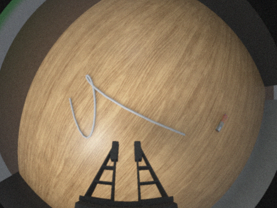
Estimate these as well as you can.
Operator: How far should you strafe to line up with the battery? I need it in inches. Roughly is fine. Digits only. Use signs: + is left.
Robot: -9
